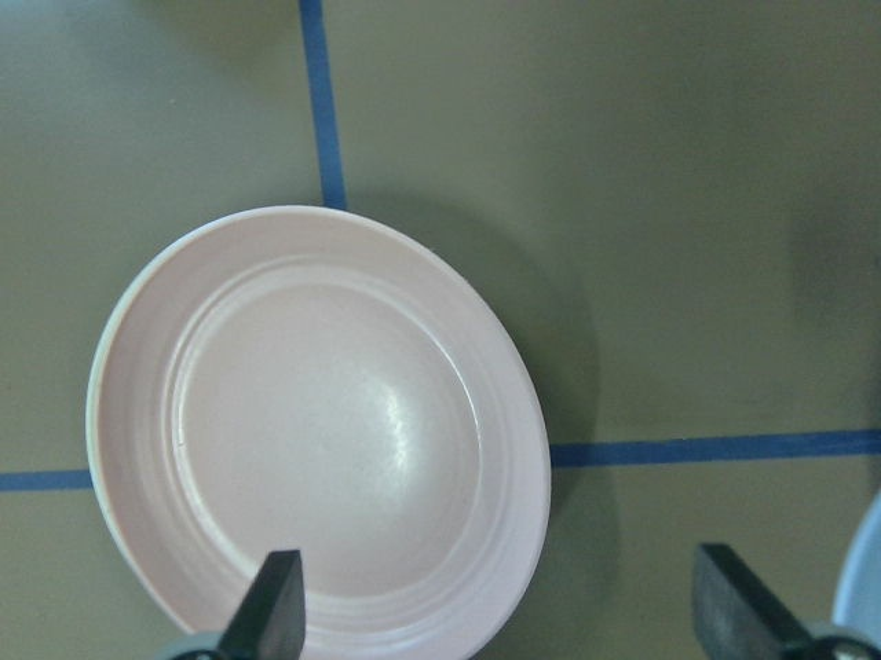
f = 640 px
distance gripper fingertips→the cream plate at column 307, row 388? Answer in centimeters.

About 14.4 centimetres.

